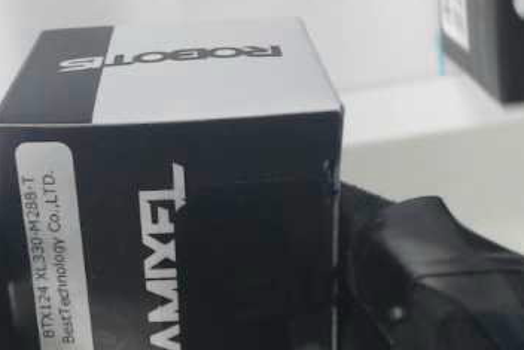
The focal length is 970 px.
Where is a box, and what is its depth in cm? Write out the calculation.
Position in the image: (164, 155)
Opposite edges: (8, 257), (334, 243)
Size in the image = √((334 − 8)² + (257 − 243)²) = 326 px
Actual size ≈ 4.3 cm
Distance = focal length × actual size / size in the image = 970 × 4.3 / 326 = 12.8 cm
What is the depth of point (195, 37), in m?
0.157
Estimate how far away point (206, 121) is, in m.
0.121
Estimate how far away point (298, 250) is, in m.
0.127
